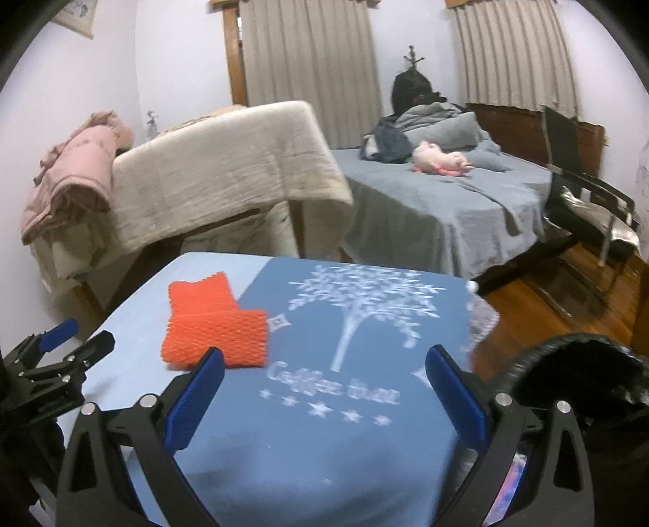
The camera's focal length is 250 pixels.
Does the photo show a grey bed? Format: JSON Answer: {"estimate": true}
